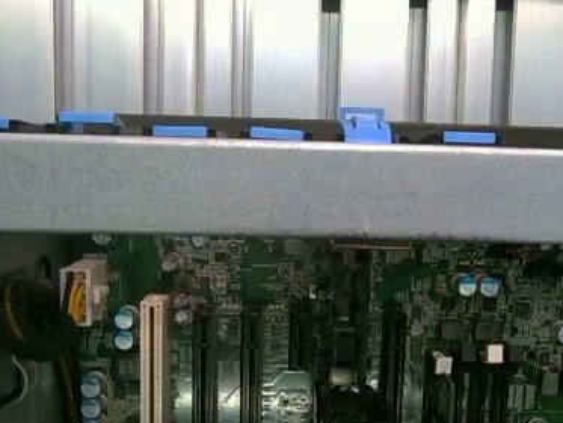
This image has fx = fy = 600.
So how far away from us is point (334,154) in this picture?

104 millimeters

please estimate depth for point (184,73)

268 millimeters

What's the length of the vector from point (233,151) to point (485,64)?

200 millimeters

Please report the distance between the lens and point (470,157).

103 millimeters

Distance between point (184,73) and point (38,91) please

65 millimeters

